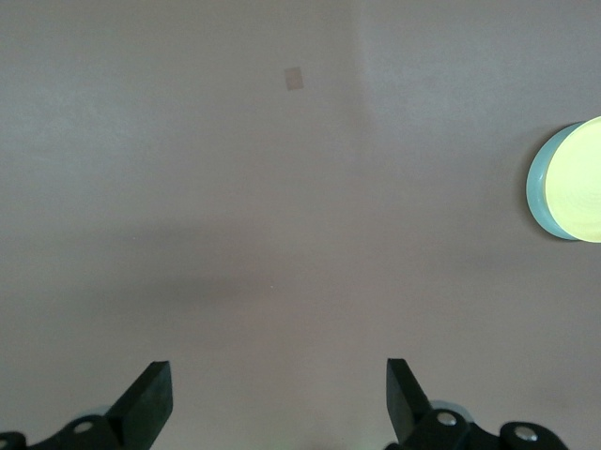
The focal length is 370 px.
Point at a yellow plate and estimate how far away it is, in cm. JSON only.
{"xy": [574, 178], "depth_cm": 52.2}
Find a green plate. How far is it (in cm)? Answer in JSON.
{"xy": [535, 192], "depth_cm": 54.4}
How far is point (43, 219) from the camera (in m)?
0.56
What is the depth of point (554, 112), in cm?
53.3
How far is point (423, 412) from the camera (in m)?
0.11
